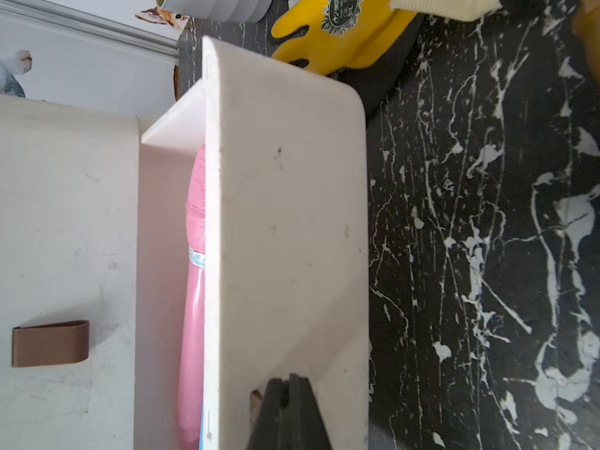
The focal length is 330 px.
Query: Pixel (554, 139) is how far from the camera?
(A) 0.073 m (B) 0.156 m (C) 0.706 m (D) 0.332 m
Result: (B) 0.156 m
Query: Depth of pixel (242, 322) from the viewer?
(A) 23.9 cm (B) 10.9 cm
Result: (B) 10.9 cm
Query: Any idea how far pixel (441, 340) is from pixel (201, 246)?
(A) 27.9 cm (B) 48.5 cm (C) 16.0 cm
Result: (C) 16.0 cm
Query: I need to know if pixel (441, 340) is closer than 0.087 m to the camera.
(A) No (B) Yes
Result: (A) No
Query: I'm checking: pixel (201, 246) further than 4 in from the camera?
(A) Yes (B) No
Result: (A) Yes
